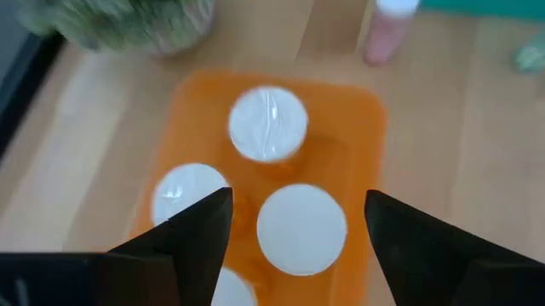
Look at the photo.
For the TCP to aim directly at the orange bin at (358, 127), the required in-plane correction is 4.6 cm right and 0.9 cm up.
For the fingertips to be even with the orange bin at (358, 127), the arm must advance 8.6 cm.
